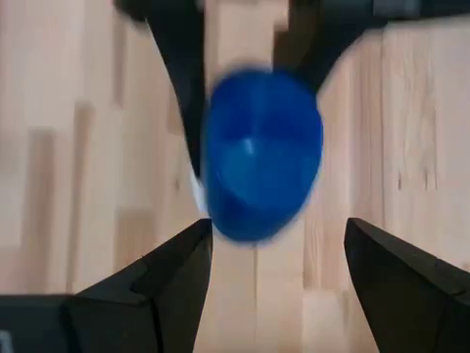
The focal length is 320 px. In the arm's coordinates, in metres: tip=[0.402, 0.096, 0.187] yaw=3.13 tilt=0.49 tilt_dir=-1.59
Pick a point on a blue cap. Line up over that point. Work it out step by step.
Blue cap: pixel (261, 152)
Where the gripper would land: (263, 223)
Error right in the image ~ -0.007 m
Error up in the image ~ 0.026 m
Image right, in the arm's axes = (cos(yaw), sin(yaw)) = (cos(3.13), sin(3.13)) = (-1.000, 0.012)
Image up, in the arm's axes = (-sin(yaw), cos(yaw)) = (-0.012, -1.000)
Move = error right * image right + error up * image up = -0.007 * (-1.000, 0.012) + 0.026 * (-0.012, -1.000) = (0.007, -0.026) m
New position = tip + move = (0.402, 0.096) + (0.007, -0.026) = (0.409, 0.070) m
Distance to move = sqrt(0.007**2 + (-0.026)**2) = 0.027 m
Already lined up (within 0.02 m)? 0.027 >= 0.02, so no
